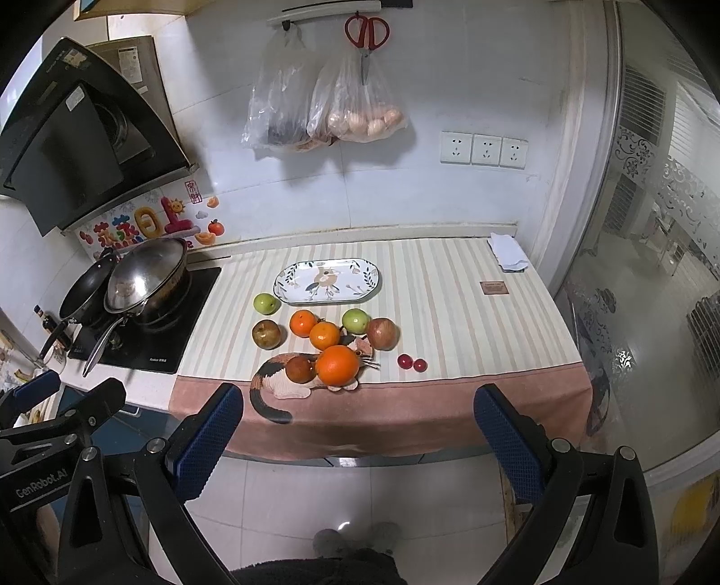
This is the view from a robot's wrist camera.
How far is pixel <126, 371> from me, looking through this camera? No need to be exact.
59 cm
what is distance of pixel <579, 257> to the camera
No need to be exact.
64 cm
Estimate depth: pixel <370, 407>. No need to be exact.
50 cm
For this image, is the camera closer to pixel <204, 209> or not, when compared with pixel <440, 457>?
yes
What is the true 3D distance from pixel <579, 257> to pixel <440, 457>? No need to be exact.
98 cm
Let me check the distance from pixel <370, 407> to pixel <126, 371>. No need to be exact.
71 cm
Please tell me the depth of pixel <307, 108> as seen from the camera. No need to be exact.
49 cm
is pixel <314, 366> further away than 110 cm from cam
no
